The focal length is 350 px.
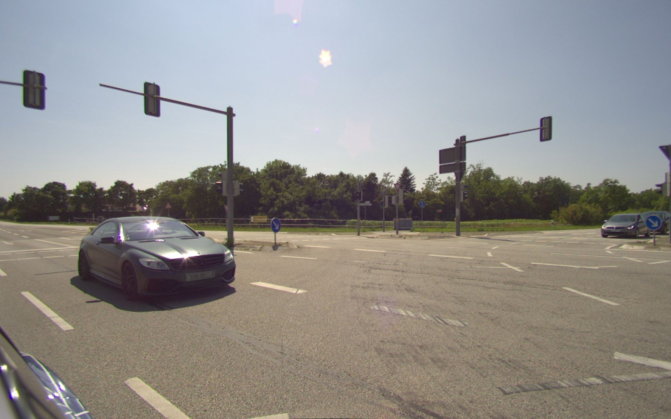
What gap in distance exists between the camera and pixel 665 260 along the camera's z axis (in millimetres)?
9839

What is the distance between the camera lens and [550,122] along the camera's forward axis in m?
20.0

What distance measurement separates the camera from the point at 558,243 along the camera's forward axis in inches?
630

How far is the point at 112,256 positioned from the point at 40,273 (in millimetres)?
3993

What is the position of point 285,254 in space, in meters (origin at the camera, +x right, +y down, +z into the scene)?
(-1.60, 1.57, 12.34)

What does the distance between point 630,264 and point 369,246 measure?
8255 millimetres

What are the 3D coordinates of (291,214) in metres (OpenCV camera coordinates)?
(-7.70, 1.17, 69.43)

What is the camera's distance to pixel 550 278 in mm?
7310

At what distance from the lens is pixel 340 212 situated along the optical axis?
245 feet

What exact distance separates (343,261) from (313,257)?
4.06ft

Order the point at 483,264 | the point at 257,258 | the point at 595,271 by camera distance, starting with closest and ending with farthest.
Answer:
the point at 595,271, the point at 483,264, the point at 257,258

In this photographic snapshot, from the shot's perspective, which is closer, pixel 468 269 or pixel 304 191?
pixel 468 269

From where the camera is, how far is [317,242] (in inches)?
681

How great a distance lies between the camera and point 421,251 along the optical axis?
12.5 metres

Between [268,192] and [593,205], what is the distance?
5775 centimetres

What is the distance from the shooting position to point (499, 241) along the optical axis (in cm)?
1785

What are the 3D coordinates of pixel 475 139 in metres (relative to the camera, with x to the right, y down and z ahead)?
(9.28, -4.32, 22.34)

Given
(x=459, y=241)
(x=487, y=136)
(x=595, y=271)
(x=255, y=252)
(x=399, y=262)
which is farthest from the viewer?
(x=487, y=136)

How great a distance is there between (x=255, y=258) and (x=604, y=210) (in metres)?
67.0

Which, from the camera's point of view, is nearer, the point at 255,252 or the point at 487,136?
the point at 255,252

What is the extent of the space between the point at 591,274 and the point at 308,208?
216 feet

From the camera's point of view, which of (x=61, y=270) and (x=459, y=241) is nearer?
(x=61, y=270)

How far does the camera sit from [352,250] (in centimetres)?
1299
